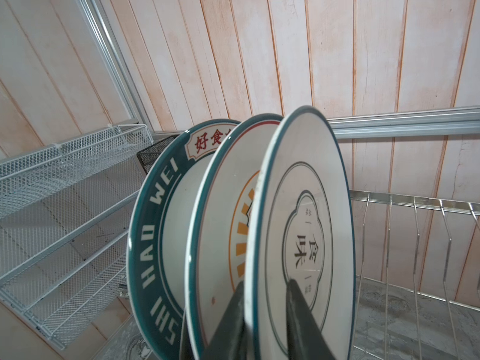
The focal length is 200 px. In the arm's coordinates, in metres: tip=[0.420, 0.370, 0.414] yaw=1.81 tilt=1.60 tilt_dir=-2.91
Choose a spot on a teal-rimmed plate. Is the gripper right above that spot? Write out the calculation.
Teal-rimmed plate: at (167, 195)
Going straight down, the gripper lands at: (264, 291)
Offset right in the image ~ -0.064 m
Offset up in the image ~ 0.060 m
Image right, in the arm's axes = (cos(yaw), sin(yaw)) = (cos(1.81), sin(1.81)) = (-0.237, 0.972)
Image up, in the arm's axes = (-sin(yaw), cos(yaw)) = (-0.972, -0.237)
Move = offset right * image right + offset up * image up = -0.064 * (-0.237, 0.972) + 0.060 * (-0.972, -0.237) = (-0.043, -0.076) m
New position = tip + move = (0.420, 0.370) + (-0.043, -0.076) = (0.377, 0.294) m
Length of the move = sqrt((-0.043)**2 + (-0.076)**2) = 0.087 m
Lined up (within 0.02 m)? 0.087 >= 0.02, so no
